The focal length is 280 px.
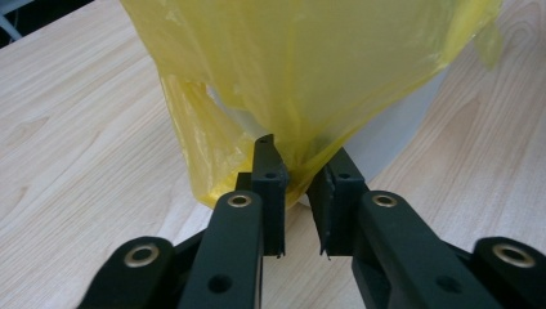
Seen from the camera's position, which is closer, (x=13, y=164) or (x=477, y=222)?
(x=477, y=222)

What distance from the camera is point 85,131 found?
236 mm

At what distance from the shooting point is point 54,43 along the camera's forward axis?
333 mm

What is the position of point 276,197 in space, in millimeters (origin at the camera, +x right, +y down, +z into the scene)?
(1, 13, 81)

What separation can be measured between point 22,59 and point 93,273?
0.299 m

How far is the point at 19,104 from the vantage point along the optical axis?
0.270m

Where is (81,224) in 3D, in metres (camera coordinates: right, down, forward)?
(-0.127, 0.047, 0.185)

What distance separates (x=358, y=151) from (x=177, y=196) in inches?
4.82

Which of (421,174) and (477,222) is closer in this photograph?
(477,222)

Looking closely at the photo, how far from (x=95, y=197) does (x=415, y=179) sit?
0.709 feet

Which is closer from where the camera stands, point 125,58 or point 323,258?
point 323,258

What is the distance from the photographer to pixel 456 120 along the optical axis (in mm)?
196

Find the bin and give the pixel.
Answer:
(398, 121)

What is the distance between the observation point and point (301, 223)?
16.7 centimetres

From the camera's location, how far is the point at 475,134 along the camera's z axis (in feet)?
0.614

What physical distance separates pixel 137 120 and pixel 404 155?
212 millimetres

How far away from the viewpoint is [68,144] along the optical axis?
230 mm

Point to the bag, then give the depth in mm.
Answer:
(303, 71), 79 mm

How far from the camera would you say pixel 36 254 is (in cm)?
17.6
